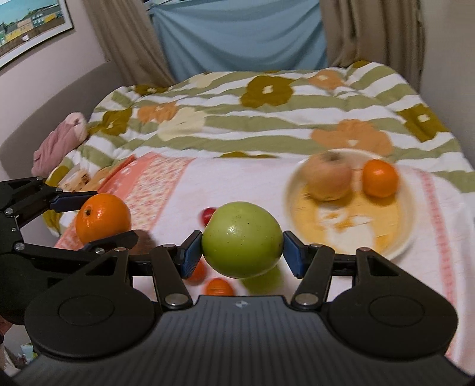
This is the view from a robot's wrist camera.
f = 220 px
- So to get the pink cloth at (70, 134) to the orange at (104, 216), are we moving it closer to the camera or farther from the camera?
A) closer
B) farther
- A
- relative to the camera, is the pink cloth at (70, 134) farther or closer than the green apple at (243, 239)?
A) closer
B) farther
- B
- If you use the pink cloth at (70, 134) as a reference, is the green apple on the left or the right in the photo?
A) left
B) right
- B
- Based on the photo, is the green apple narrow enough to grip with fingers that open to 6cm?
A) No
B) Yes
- B
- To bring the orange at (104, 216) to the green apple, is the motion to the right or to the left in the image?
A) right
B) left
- A
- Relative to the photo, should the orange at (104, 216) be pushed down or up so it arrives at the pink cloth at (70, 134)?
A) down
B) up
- B
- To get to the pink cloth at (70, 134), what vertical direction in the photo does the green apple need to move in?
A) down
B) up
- B
